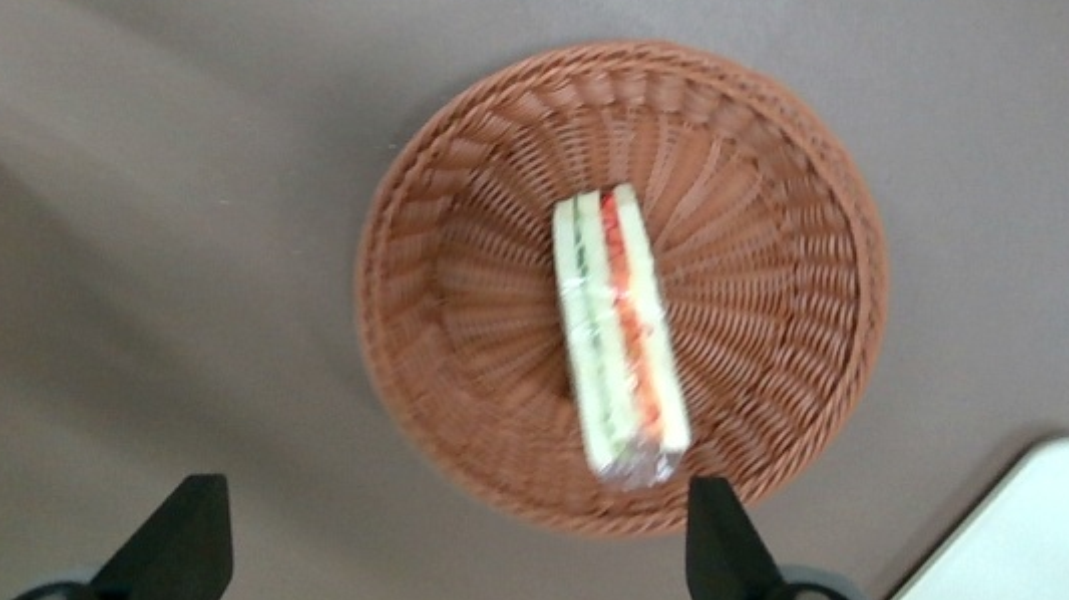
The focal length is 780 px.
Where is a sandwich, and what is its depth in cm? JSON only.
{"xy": [618, 334], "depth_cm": 40.0}
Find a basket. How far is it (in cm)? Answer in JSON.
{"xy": [458, 348], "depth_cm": 49.1}
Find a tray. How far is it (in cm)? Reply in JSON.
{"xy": [1057, 550], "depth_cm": 52.2}
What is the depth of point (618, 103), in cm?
44.6
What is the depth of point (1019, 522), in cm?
51.7
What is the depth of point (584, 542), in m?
0.537
